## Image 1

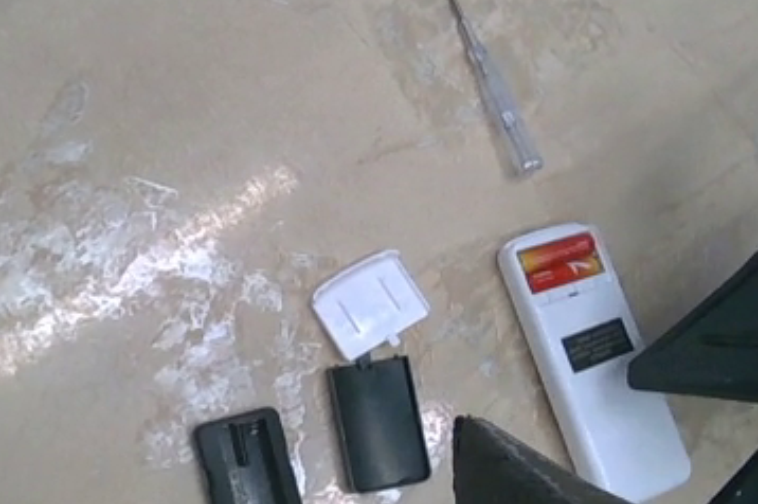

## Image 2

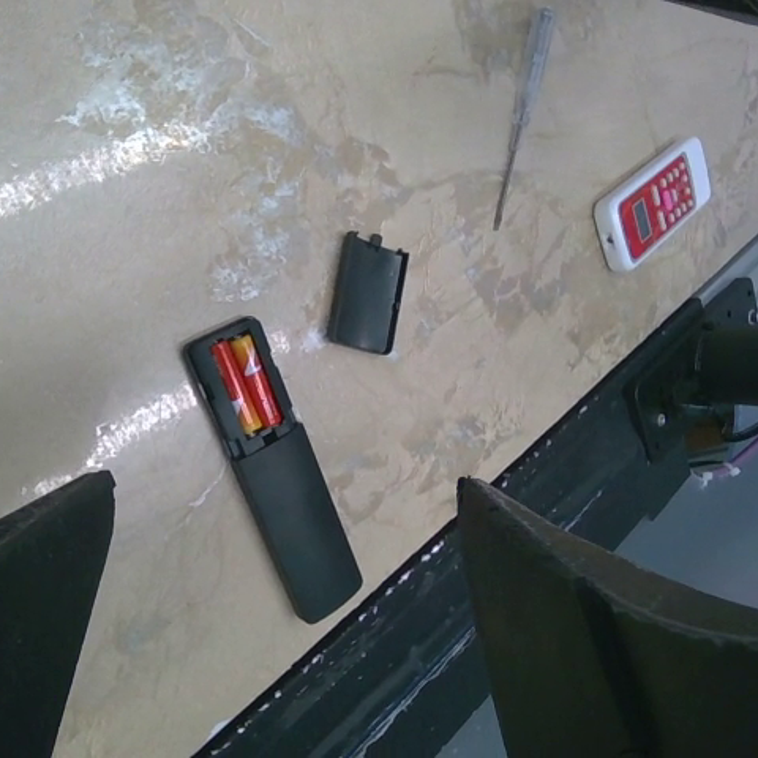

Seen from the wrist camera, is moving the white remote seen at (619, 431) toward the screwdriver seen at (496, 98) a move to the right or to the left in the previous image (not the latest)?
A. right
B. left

B

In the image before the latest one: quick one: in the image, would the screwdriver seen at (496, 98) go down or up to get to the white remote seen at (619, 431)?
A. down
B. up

A

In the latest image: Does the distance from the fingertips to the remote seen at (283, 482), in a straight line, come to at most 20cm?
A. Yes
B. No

A

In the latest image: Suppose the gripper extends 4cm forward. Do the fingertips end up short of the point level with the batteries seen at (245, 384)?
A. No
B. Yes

B

